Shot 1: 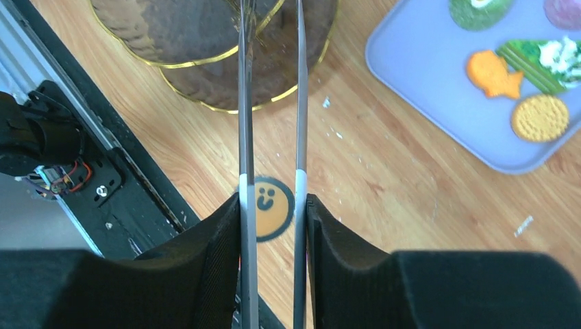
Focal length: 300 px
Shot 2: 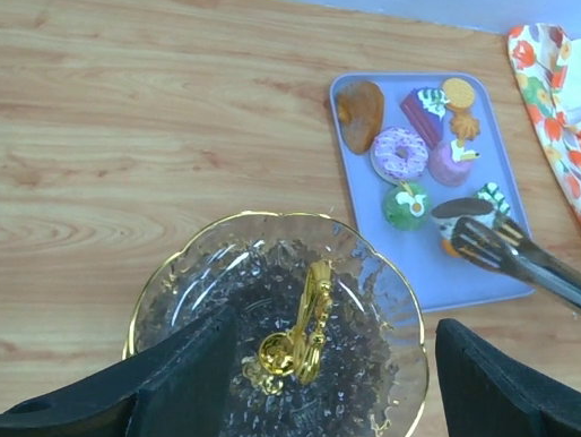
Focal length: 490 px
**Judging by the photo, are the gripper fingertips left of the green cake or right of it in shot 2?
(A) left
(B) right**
A

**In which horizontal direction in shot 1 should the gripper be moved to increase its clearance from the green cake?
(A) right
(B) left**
B

